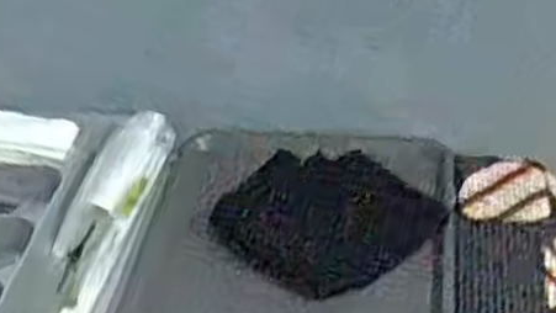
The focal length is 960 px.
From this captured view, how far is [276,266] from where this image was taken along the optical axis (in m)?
0.91

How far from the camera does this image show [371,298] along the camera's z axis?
0.93 m

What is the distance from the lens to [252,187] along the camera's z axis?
2.981ft

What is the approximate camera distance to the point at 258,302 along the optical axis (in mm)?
917

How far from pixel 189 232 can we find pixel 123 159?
13.5 cm

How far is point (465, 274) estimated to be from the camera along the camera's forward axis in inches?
36.20

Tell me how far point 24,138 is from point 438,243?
42.9cm

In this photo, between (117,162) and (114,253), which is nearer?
(114,253)

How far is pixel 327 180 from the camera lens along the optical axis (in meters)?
0.92

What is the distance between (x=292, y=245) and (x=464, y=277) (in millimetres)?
171

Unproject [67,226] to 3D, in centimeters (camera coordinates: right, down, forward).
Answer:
(-19.5, 6.5, 90.0)

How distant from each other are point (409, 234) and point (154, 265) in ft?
0.80

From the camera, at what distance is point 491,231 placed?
0.93 metres

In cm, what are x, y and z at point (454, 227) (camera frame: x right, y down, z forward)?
(17.2, 6.9, 92.4)

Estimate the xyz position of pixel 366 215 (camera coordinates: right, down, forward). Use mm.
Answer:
(86, 56, 918)

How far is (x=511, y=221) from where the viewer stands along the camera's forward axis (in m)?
0.93

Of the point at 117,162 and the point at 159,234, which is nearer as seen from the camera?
the point at 159,234

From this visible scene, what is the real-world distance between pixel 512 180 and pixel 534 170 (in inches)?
1.45

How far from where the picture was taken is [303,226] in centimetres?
91.1

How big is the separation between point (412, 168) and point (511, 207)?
107 millimetres
